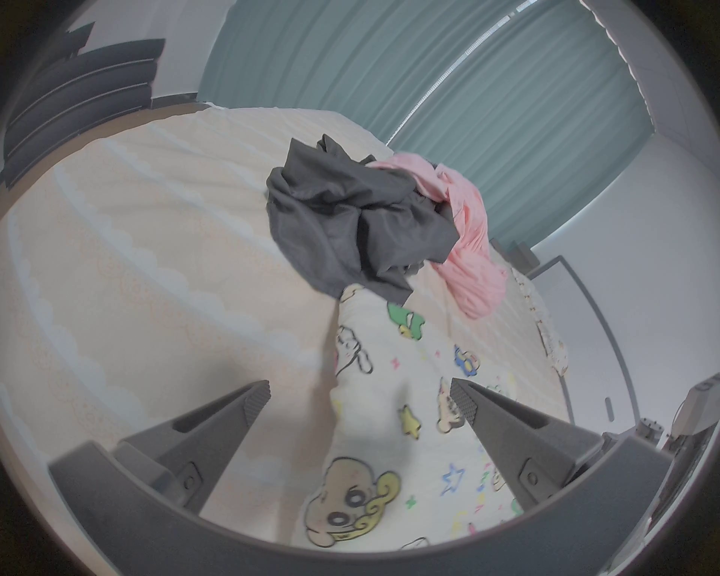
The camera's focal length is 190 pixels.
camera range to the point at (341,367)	11.2 cm
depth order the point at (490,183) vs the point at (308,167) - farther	the point at (490,183)
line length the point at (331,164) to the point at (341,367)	20.1 cm
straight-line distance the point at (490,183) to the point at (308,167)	166.1 cm
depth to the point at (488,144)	102.9 cm
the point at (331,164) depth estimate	19.1 cm
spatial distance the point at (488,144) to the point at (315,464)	175.9 cm
